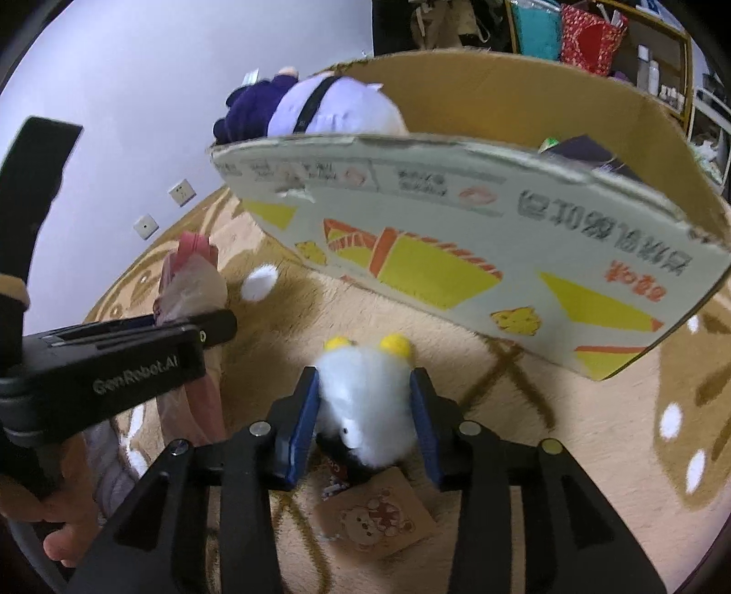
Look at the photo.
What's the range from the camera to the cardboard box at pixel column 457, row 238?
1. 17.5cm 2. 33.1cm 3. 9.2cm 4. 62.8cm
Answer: 3
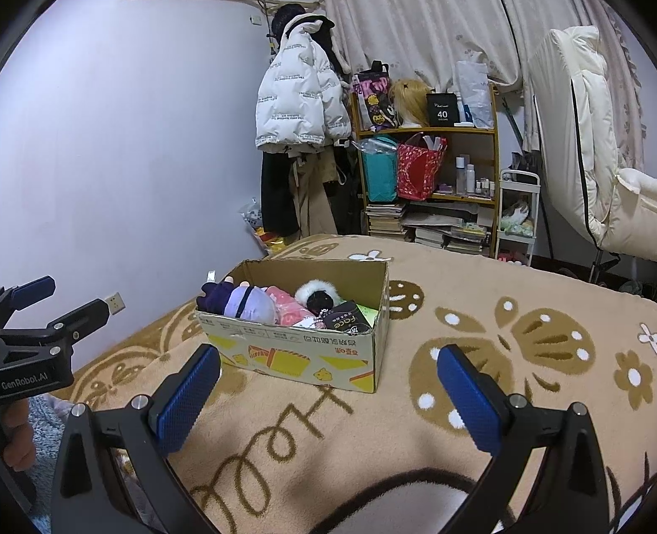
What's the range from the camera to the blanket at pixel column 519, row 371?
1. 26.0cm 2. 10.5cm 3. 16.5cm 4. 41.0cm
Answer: 1
